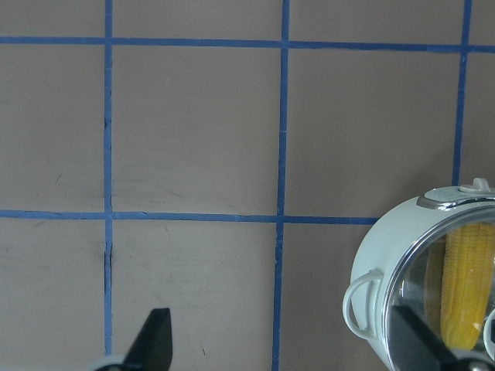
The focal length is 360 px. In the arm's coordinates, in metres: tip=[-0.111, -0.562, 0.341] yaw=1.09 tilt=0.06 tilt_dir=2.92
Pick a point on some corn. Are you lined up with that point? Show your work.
Corn: at (469, 247)
Where the gripper would land: (262, 215)
Gap right in the picture ~ 0.233 m
Gap up in the picture ~ -0.026 m
Picture right, in the arm's axes = (cos(yaw), sin(yaw)) = (cos(1.09), sin(1.09)) = (0.462, 0.887)
Picture up, in the arm's axes = (-sin(yaw), cos(yaw)) = (-0.887, 0.462)
Move = gap right * picture right + gap up * picture up = 0.233 * (0.462, 0.887) + (-0.026) * (-0.887, 0.462) = (0.131, 0.195) m
New position = tip + move = (-0.111, -0.562) + (0.131, 0.195) = (0.020, -0.367) m
Length of the move = sqrt(0.131**2 + 0.195**2) = 0.235 m
Lined up (within 0.02 m)? 0.235 >= 0.02, so no
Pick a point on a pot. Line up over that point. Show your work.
Pot: at (437, 267)
Where the gripper would land: (262, 215)
Gap right in the picture ~ 0.225 m
Gap up in the picture ~ -0.063 m
Picture right, in the arm's axes = (cos(yaw), sin(yaw)) = (cos(1.09), sin(1.09)) = (0.462, 0.887)
Picture up, in the arm's axes = (-sin(yaw), cos(yaw)) = (-0.887, 0.462)
Move = gap right * picture right + gap up * picture up = 0.225 * (0.462, 0.887) + (-0.063) * (-0.887, 0.462) = (0.160, 0.170) m
New position = tip + move = (-0.111, -0.562) + (0.160, 0.170) = (0.049, -0.392) m
Length of the move = sqrt(0.160**2 + 0.170**2) = 0.233 m
Already lined up (within 0.02 m)? 0.233 >= 0.02, so no
